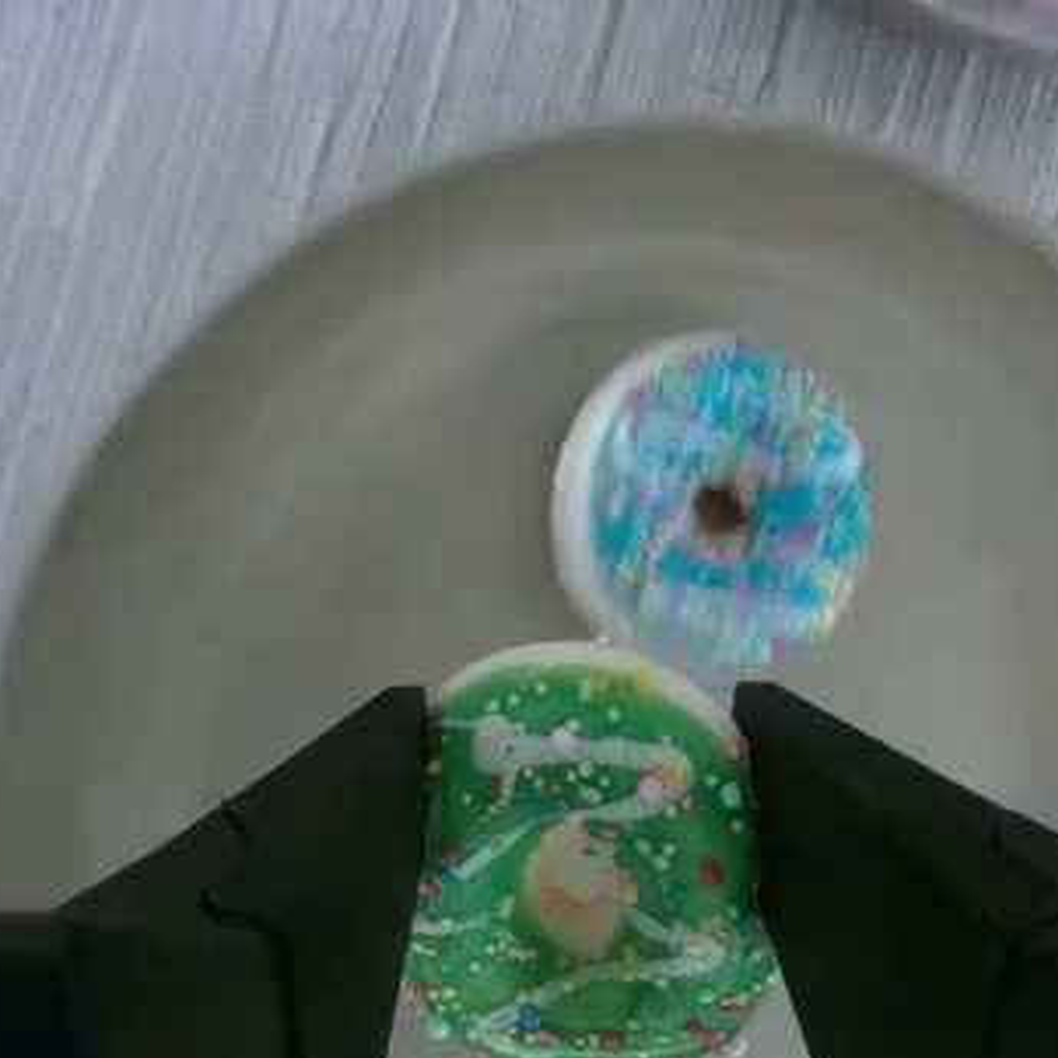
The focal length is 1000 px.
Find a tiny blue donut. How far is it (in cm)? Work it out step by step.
Pixel: (713, 501)
Edge pixels: (566, 448), (863, 557)
Size in pixels = √((863 − 566)² + (557 − 448)²) = 316 px
Real size ≈ 5.0 cm
Distance = focal length × real size / size in pixels = 1000 × 5.0 / 316 = 15.8 cm
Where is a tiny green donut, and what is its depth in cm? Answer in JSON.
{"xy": [590, 949], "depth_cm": 9.7}
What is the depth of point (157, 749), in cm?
14.7
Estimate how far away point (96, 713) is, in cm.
14.6
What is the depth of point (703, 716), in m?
0.10
